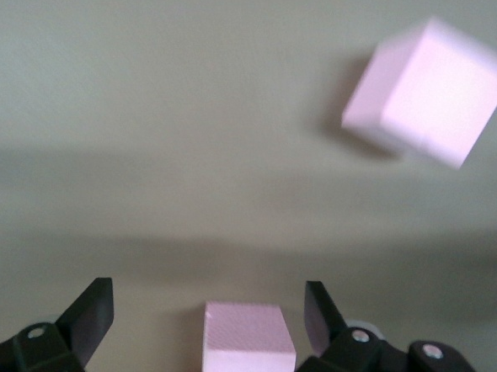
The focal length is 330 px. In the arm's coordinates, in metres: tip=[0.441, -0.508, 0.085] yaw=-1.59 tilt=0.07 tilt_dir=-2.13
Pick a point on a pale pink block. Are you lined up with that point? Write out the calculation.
Pale pink block: pixel (244, 338)
Where the gripper would land: (210, 241)
Offset right in the picture ≈ 0.022 m
Offset up in the picture ≈ -0.051 m
Picture right, in the arm's axes = (cos(yaw), sin(yaw)) = (cos(-1.59), sin(-1.59)) = (-0.019, -1.000)
Picture up, in the arm's axes = (-sin(yaw), cos(yaw)) = (1.000, -0.019)
Move = offset right * picture right + offset up * picture up = 0.022 * (-0.019, -1.000) + (-0.051) * (1.000, -0.019) = (-0.051, -0.021) m
Goal = tip + move = (0.441, -0.508) + (-0.051, -0.021) = (0.390, -0.529) m
Distance to move = sqrt((-0.051)^2 + (-0.021)^2) = 0.055 m
Lined up (within 0.02 m)? 0.055 >= 0.02, so no
